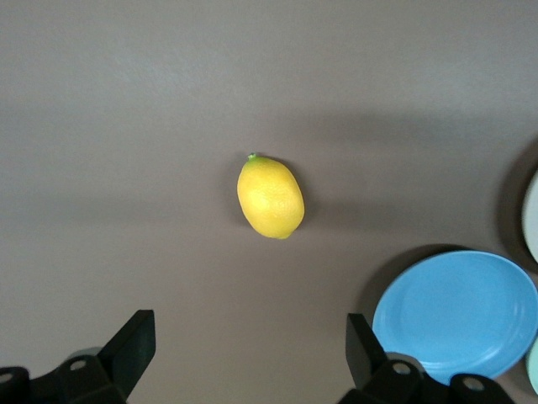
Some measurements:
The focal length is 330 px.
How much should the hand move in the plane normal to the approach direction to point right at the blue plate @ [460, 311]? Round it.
Shift 10 inches right and 4 inches down.
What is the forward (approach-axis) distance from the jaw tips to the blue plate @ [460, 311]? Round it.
9 inches more.
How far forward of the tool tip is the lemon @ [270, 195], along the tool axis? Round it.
6 inches ahead.
